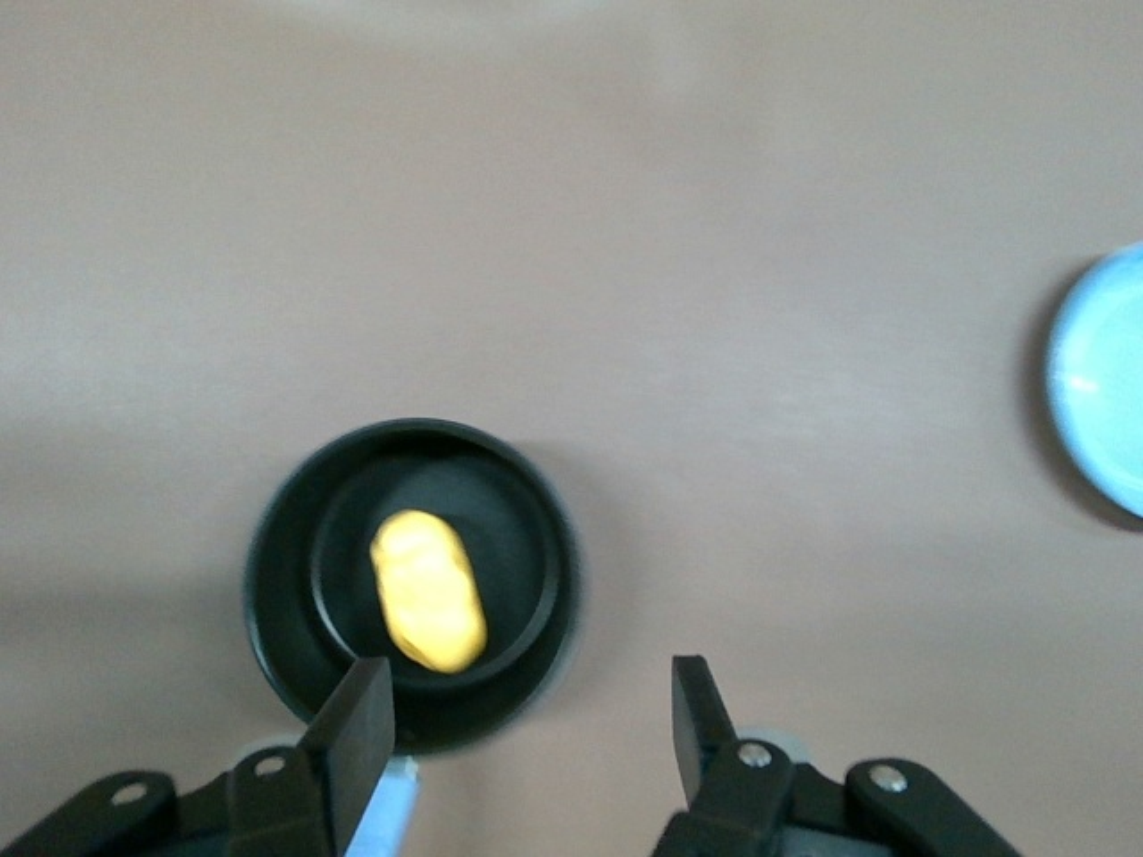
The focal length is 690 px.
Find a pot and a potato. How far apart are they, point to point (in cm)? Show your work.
Pot: pixel (283, 616), depth ~ 37.5 cm
Potato: pixel (429, 590), depth ~ 37.1 cm
Offset in the image plane ~ 8.3 cm
Depth offset = 37.5 - 37.1 = 0.4 cm
Distance = sqrt(offset in the image plane**2 + depth offset**2) = sqrt(8.3**2 + 0.4**2) = 8.3 cm
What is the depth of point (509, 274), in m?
0.446
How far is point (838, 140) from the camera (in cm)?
47.1
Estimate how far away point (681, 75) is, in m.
0.466
